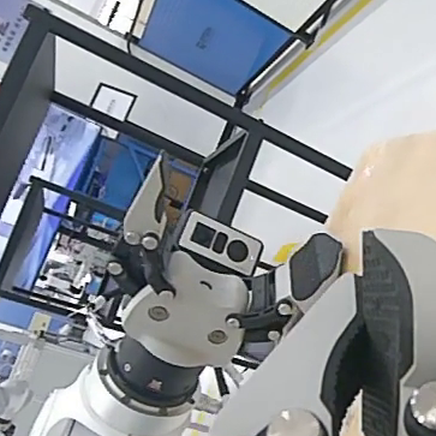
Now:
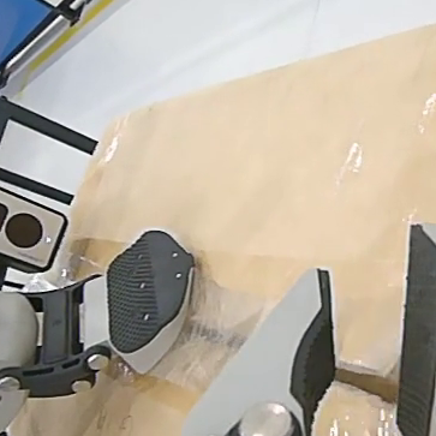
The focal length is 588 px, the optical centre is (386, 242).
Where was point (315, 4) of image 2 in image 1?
out of view
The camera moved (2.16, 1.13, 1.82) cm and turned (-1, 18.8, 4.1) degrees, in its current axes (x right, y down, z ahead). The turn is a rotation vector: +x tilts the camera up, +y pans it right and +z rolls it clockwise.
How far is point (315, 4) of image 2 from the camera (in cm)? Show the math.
Match in image 1: out of view, so can't triangulate
Depth ≈ 176.0 cm
